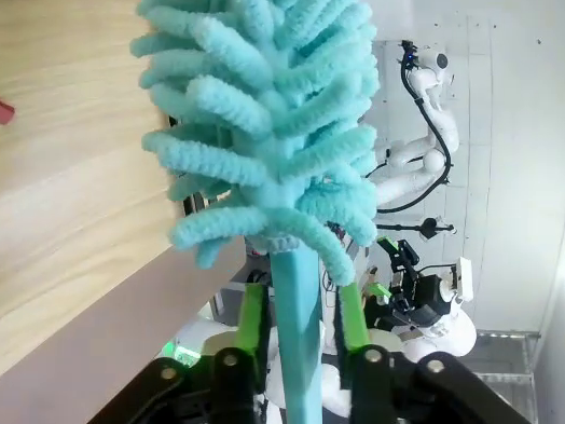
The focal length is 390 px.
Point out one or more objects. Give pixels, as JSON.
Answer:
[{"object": "teal duster", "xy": [265, 105]}]

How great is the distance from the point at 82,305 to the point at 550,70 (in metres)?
4.678

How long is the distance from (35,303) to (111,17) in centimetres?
46.7

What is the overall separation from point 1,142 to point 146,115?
0.979ft

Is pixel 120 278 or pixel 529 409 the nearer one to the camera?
pixel 120 278

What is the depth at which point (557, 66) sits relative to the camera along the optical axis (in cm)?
337.0

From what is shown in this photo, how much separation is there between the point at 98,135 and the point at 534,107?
4.351 metres

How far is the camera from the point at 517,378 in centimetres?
338.6

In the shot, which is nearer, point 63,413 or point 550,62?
point 63,413

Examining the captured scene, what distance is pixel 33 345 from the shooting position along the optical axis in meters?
0.479

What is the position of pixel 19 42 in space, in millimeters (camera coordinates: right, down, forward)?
(-352, -225, 402)

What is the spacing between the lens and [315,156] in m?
0.100

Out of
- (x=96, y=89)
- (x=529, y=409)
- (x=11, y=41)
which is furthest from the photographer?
(x=529, y=409)

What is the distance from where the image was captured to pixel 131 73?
2.005ft

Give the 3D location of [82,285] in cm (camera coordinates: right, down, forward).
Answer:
(-33.1, 11.8, 57.8)

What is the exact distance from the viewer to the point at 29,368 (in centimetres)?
46.6

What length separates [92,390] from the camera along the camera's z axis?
22.61 inches

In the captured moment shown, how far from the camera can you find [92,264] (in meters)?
0.598
